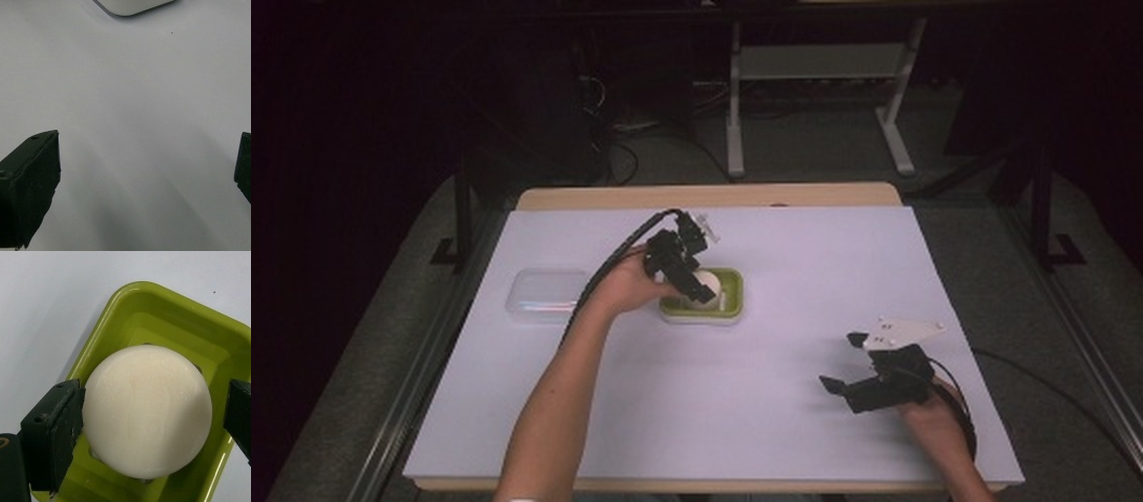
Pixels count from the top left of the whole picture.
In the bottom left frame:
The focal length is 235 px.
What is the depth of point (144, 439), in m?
0.105
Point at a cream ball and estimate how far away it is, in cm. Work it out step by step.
Location: (148, 412)
Endpoints: (146, 345), (146, 478)
Span in pixels = 478 - 345 = 133 px
True span: about 6.3 cm
Depth = focal length * true span / span in pixels = 235 * 6.3 / 133 = 11.1 cm
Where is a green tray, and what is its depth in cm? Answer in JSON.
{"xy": [233, 342], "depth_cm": 13.6}
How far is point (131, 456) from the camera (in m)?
0.104
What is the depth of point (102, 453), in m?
0.107
